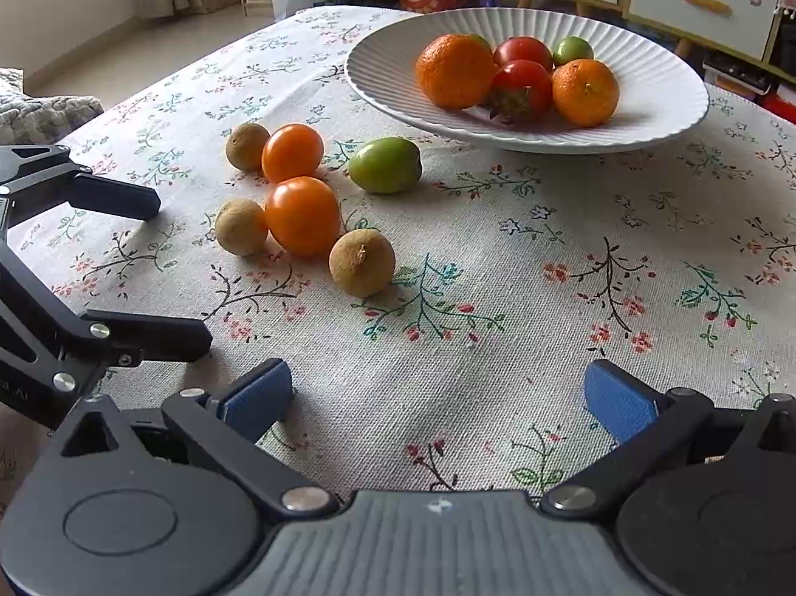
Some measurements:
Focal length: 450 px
A curtain is lowered over the photo from its top edge. Which of the orange at (457, 70) or the light green round fruit at (386, 165) gets covered first? -> the orange
Looking at a see-through print of this image from the printed side, is the red tomato at (521, 48) to the right or left of the light green round fruit at (386, 165)? -> right
With a gradient filter shading the upper part of the frame, which of the red tomato at (521, 48) or the light green round fruit at (386, 165) receives heavier shading? -> the red tomato
Seen from the camera, does reaching the light green round fruit at (386, 165) from its right put the hand between the red tomato at (521, 48) and the light green round fruit at (386, 165)? -> yes
